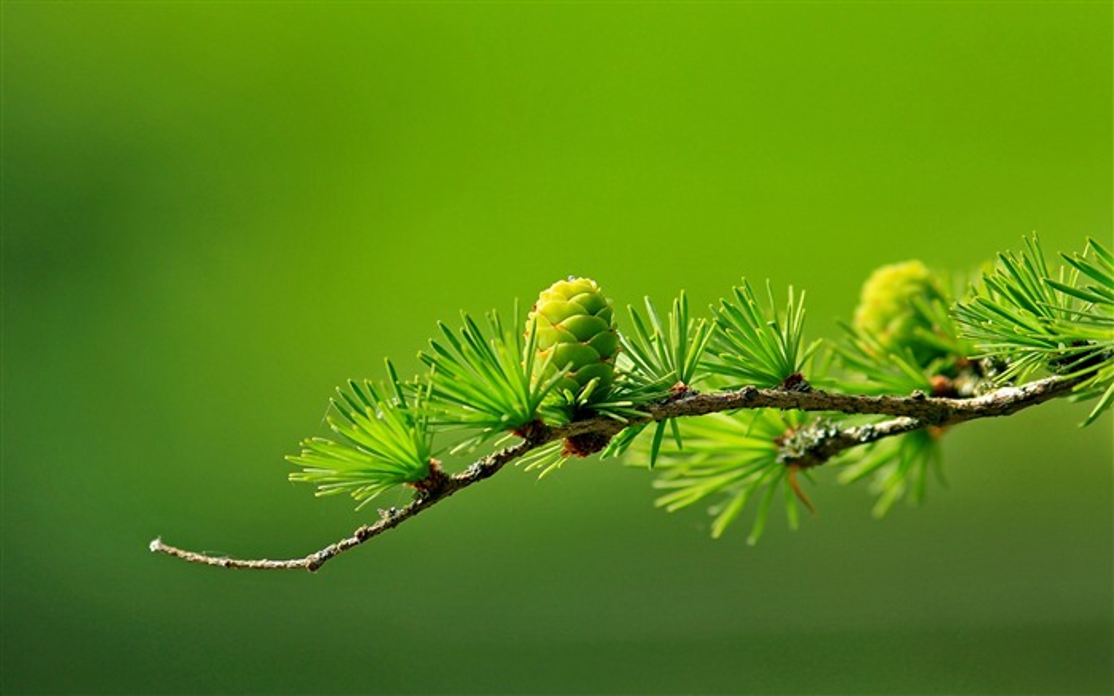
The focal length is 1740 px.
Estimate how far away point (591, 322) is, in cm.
34.7
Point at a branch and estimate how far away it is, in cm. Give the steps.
Pixel: (686, 408)
Endpoints: (151, 548), (1081, 376)
Size in the image = √((1081 - 151)² + (548 - 376)²) = 946 px
Actual size ≈ 19.0 cm
Distance = focal length × actual size / size in the image = 1740 × 19.0 / 946 = 34.9 cm
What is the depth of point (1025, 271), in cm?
36.0
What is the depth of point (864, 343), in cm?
42.8
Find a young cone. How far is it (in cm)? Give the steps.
Pixel: (576, 336)
Endpoints: (562, 281), (592, 402)
Size in the image = √((592 - 562)² + (402 - 281)²) = 125 px
Actual size ≈ 2.5 cm
Distance = focal length × actual size / size in the image = 1740 × 2.5 / 125 = 34.8 cm
